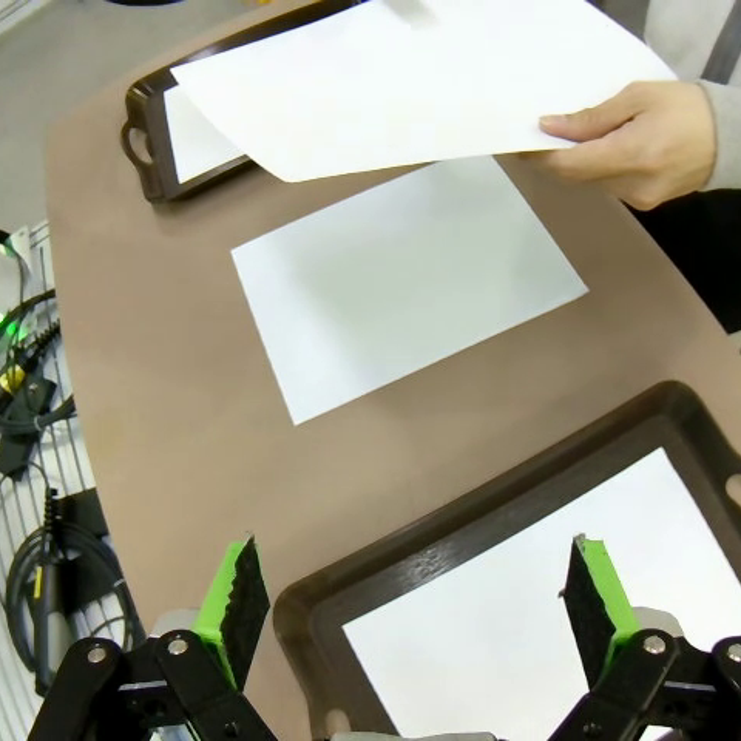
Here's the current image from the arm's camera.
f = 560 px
Which has the larger depth value, the paper @ (371, 289) or the sheet @ (474, 652)? Return JSON.
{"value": "paper"}
So how long's the paper @ (371, 289) in inches? Return JSON.
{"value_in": 11.5}
